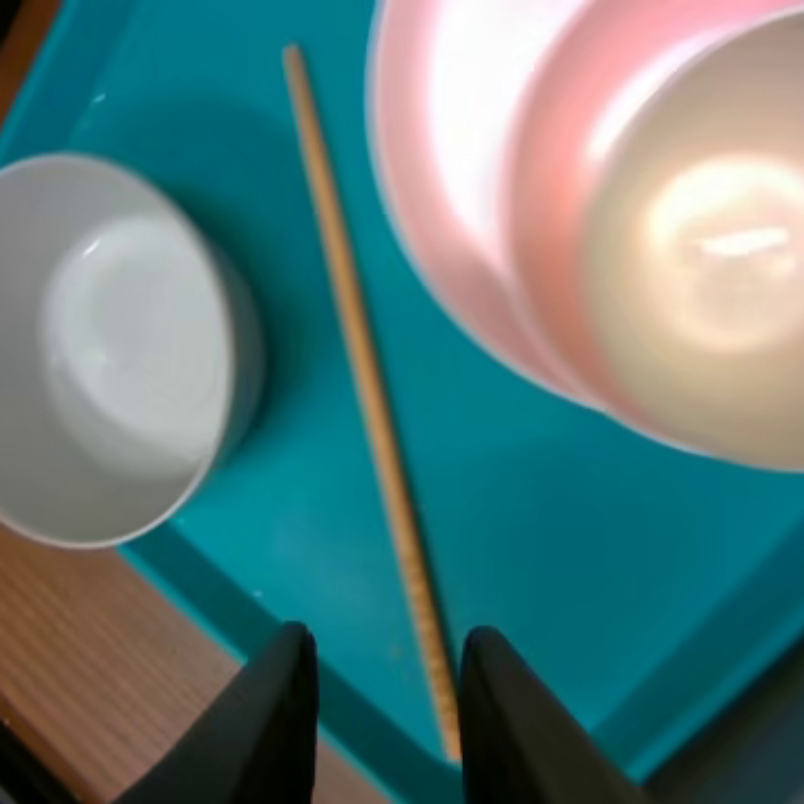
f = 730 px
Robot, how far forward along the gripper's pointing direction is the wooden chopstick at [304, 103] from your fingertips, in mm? approx. 183mm
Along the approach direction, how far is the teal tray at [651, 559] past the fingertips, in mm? approx. 110mm
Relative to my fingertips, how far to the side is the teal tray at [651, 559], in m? right: 0.081m
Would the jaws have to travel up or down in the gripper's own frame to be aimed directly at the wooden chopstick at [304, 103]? up
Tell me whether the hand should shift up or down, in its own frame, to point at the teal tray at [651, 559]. down
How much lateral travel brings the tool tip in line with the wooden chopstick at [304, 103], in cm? left: 2.7cm
